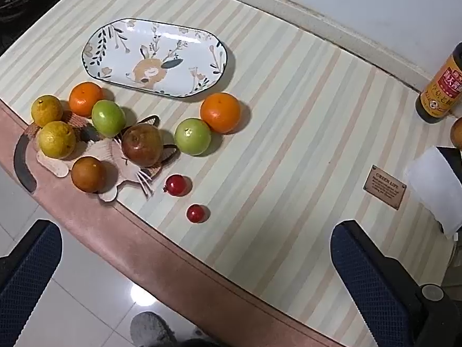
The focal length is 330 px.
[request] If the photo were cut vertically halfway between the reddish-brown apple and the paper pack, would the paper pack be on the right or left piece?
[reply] right
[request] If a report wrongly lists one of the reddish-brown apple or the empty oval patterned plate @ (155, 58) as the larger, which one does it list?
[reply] the reddish-brown apple
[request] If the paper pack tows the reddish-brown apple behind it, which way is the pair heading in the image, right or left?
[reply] right
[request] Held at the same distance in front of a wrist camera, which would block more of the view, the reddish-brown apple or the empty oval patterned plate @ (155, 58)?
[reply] the empty oval patterned plate
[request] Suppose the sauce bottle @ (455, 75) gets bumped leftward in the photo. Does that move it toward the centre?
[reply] yes
